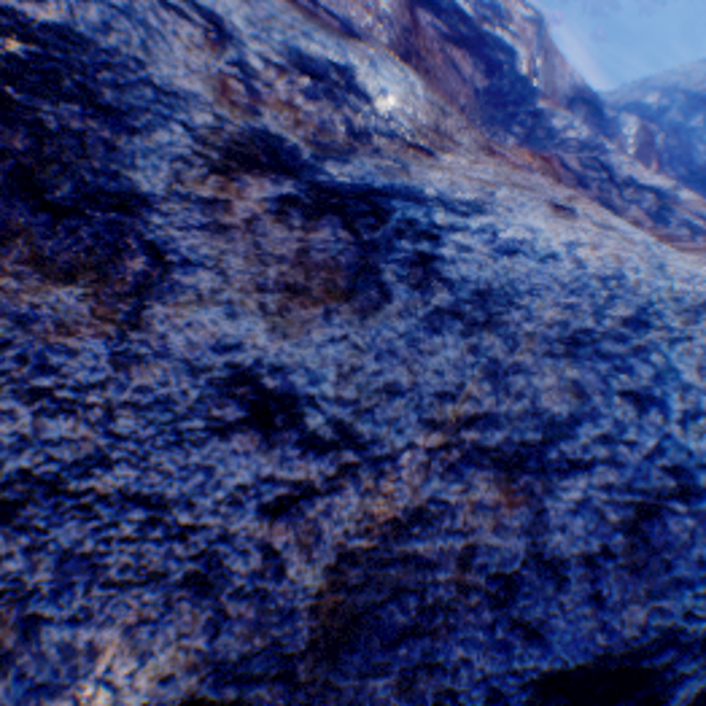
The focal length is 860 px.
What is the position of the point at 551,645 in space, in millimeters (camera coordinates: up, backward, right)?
(-764, -2335, 538)

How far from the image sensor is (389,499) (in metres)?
2.32

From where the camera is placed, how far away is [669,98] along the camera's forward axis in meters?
7.34

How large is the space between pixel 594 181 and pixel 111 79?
2561mm

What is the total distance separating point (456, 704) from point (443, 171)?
1628 millimetres

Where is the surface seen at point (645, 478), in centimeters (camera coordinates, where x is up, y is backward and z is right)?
(-36, -251, 87)

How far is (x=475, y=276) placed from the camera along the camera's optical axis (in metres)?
2.56

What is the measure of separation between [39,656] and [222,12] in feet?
5.99

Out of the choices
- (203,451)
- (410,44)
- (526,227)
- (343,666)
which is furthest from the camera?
(410,44)

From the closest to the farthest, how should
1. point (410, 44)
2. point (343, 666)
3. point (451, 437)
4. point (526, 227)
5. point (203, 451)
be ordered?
point (203, 451)
point (343, 666)
point (451, 437)
point (526, 227)
point (410, 44)

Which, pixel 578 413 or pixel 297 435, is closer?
pixel 297 435

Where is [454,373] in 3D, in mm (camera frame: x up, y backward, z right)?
(-48, -2467, 300)

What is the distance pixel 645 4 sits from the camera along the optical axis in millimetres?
18149

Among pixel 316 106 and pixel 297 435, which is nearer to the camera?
pixel 297 435

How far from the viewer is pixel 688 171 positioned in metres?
6.90

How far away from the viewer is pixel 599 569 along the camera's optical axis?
2.40 m

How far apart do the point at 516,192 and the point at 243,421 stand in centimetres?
134

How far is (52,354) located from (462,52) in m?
3.10

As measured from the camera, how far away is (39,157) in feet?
7.03

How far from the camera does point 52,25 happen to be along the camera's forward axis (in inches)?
87.7

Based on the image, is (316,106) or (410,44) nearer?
(316,106)

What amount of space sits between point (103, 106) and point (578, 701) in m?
1.99

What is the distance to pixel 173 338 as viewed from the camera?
2.17 meters
